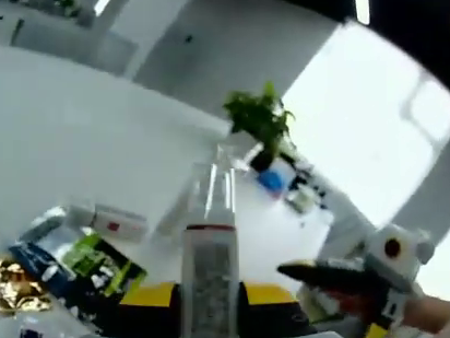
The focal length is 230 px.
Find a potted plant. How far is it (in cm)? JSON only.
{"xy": [259, 116], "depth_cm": 98.9}
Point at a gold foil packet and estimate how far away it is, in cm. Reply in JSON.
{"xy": [19, 292], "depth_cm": 16.4}
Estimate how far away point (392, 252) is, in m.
0.197
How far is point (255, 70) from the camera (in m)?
2.366
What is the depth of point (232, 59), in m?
2.485
